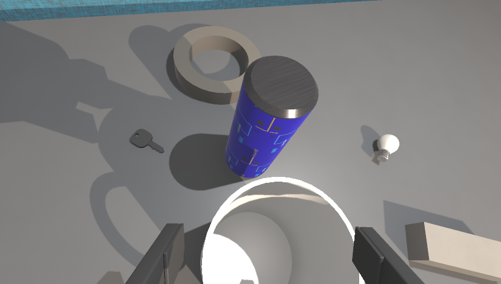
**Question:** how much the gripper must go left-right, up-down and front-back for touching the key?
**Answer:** left: 4.9 inches, then up: 1.3 inches, then forward: 5.3 inches

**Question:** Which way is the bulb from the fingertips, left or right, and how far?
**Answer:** right: 6.3 inches

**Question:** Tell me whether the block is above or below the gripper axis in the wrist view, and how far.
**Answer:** down: 3.0 inches

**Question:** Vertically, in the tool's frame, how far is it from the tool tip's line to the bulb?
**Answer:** up: 0.7 inches

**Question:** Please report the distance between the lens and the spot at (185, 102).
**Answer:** approx. 11.5 inches

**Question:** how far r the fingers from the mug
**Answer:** approx. 4.7 inches

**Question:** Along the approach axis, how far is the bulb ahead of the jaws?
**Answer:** approx. 6.9 inches

